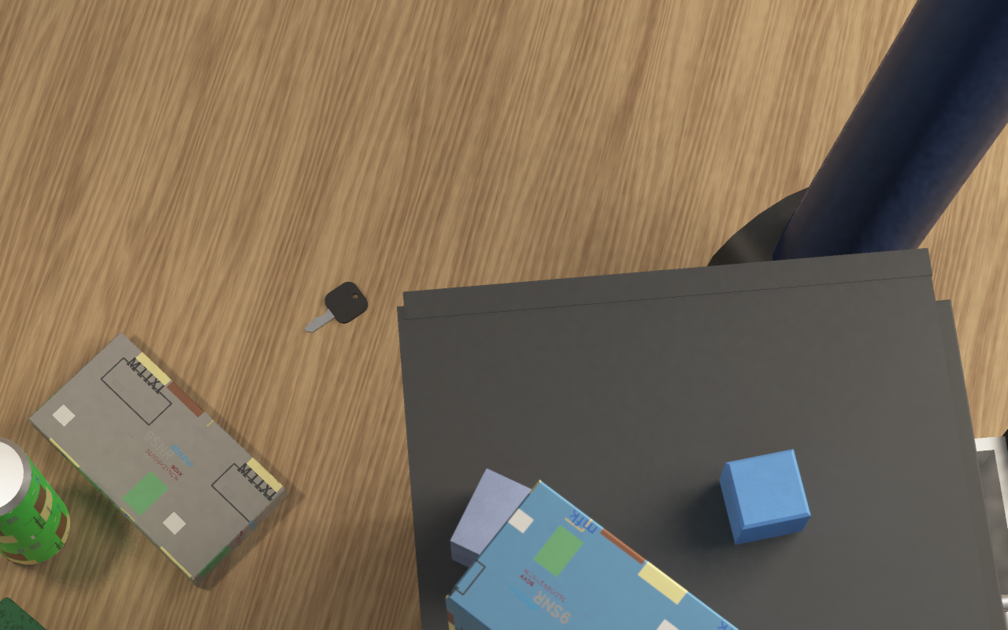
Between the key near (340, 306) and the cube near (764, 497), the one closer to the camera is the cube.
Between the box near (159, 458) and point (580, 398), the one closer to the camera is point (580, 398).
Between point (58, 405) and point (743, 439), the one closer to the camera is point (743, 439).
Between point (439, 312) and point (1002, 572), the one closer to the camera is point (439, 312).
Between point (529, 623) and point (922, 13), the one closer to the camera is point (529, 623).
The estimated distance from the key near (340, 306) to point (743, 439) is fifty-three centimetres.
